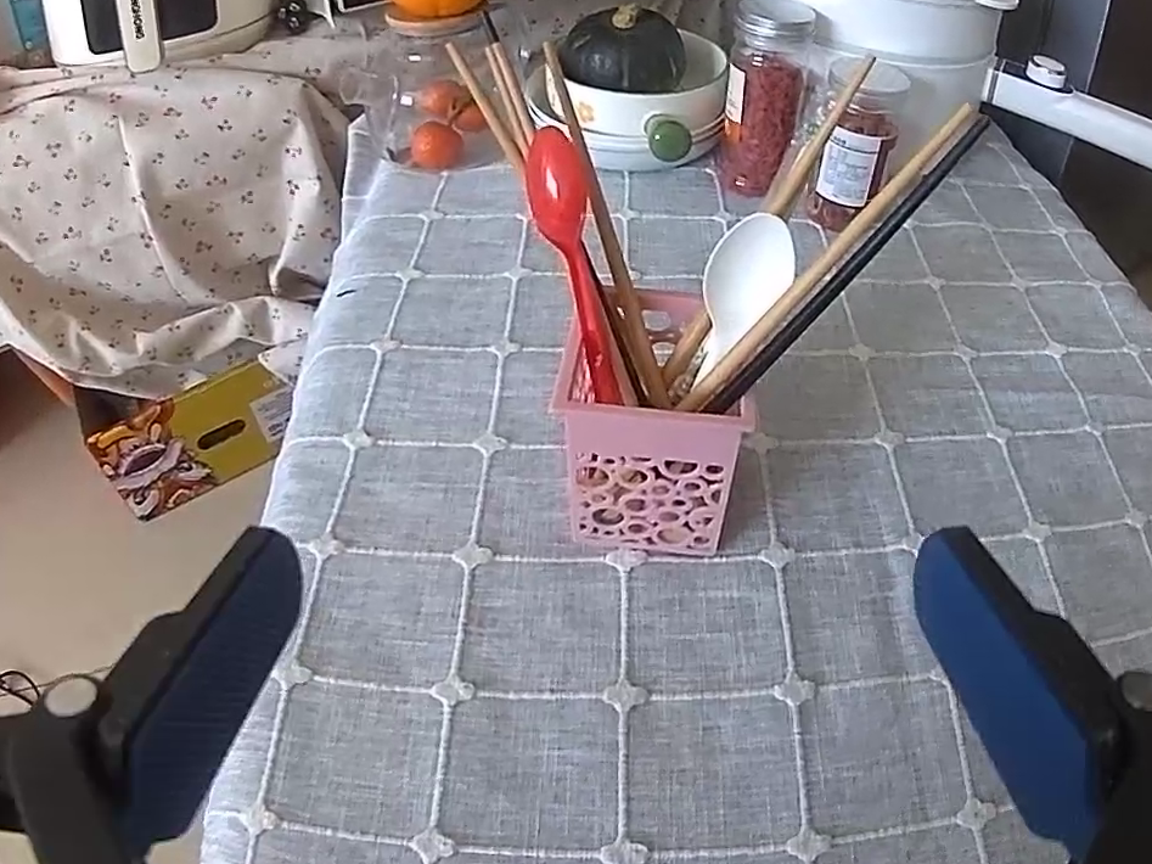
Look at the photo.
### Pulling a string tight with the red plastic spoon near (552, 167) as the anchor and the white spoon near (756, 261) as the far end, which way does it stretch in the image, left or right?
right

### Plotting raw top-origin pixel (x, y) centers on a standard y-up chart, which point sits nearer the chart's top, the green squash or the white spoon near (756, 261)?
the white spoon

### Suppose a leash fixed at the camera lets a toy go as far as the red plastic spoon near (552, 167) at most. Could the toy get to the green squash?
no

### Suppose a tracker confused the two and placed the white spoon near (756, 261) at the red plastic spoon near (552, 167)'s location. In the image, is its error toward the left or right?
left

